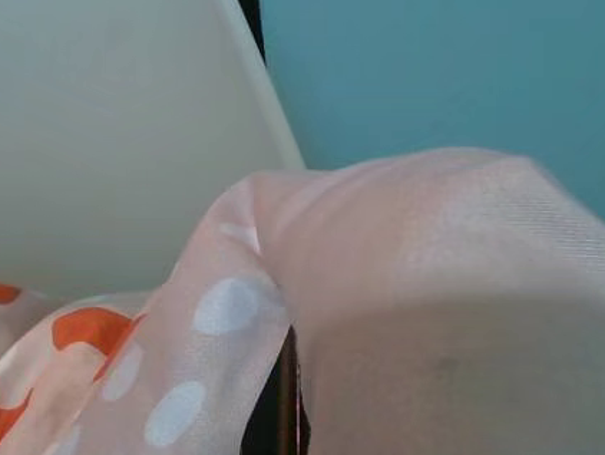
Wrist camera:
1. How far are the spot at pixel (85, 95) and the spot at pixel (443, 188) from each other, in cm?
Straight line: 30.6 cm.
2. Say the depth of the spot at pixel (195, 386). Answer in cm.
9.3 cm from the camera.
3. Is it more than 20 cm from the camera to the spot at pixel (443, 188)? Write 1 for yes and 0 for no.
0
